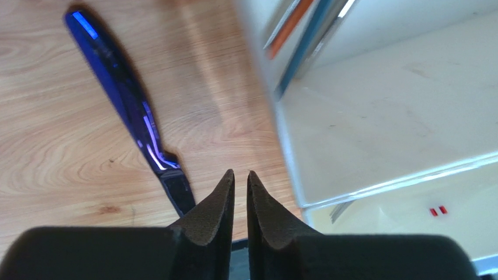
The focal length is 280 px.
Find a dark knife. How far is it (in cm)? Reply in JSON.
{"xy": [108, 63], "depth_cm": 12.5}
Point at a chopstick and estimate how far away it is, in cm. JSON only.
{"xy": [278, 43], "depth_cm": 13.3}
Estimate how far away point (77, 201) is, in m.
0.209
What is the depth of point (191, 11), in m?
0.117
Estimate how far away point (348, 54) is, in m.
0.142
